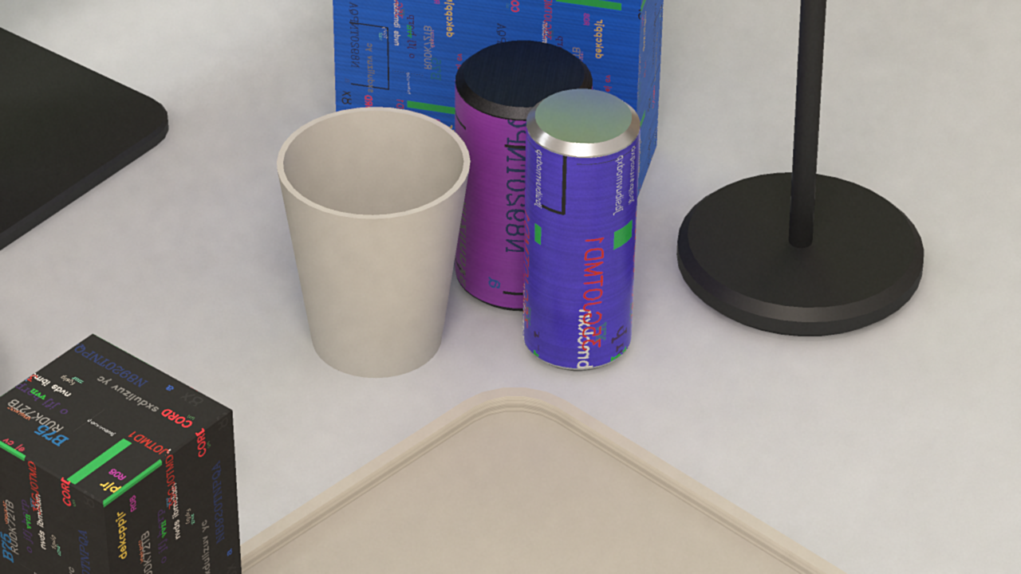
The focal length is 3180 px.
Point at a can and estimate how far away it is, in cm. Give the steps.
Pixel: (580, 228)
Opposite edges: (579, 370), (583, 89)
Apparent size = sqrt((583 - 579)**2 + (370 - 89)**2) = 281 px
Actual size ~ 13.9 cm
Depth = focal length * actual size / apparent size = 3180 * 13.9 / 281 = 157.3 cm
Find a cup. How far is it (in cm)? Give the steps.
Pixel: (378, 259)
Opposite edges: (339, 371), (382, 108)
Apparent size = sqrt((382 - 339)**2 + (371 - 108)**2) = 266 px
Actual size ~ 12.8 cm
Depth = focal length * actual size / apparent size = 3180 * 12.8 / 266 = 153.0 cm
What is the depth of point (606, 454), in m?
1.482
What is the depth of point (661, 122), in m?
1.704
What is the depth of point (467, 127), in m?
1.516
